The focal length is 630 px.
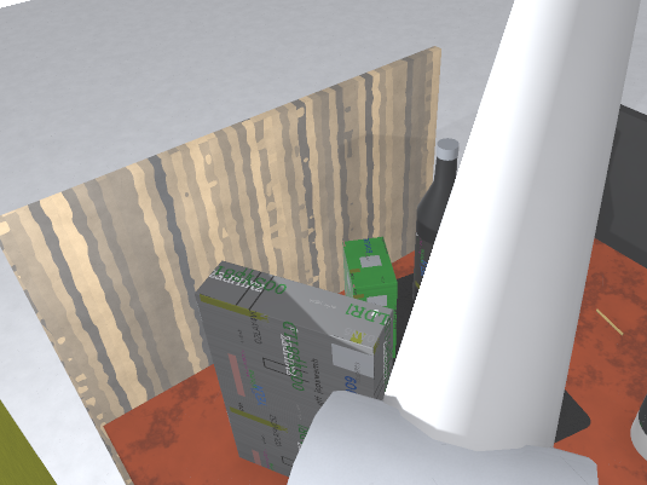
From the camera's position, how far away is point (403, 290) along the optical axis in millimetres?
1078

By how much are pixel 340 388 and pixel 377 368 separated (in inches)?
2.12

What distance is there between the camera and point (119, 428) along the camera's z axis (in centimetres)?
90.5

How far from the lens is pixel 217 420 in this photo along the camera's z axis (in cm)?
90.5

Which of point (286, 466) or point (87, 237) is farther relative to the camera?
point (87, 237)

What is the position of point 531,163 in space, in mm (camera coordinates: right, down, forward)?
(93, -35, 282)

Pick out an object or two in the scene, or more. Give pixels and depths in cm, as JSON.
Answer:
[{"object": "box", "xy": [288, 356], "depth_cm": 65.0}]

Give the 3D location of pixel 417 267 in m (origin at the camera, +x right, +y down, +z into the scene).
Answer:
(0.149, 0.040, 0.994)

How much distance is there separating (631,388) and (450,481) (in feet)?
2.660

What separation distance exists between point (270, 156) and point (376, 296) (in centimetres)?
41.1

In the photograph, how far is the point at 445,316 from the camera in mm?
254

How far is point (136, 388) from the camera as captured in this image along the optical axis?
1272mm

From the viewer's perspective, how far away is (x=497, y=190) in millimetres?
279

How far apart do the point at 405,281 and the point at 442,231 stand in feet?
2.663

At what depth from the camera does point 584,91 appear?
0.303 m

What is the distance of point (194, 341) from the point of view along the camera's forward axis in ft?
4.271
